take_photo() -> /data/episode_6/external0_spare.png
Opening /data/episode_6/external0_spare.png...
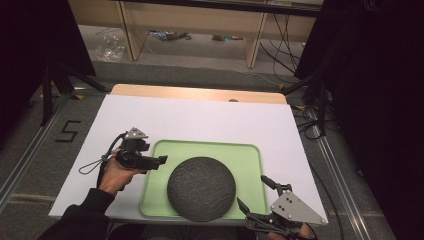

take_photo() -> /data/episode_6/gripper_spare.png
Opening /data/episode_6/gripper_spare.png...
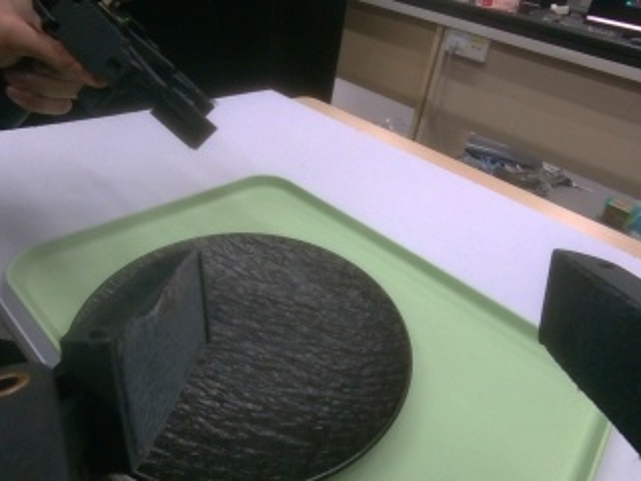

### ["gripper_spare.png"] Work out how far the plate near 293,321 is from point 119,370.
9.6 inches

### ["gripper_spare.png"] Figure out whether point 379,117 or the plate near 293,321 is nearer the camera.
the plate near 293,321

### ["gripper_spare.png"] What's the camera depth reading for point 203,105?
14.9 inches

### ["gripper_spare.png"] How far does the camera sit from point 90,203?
16.4 inches

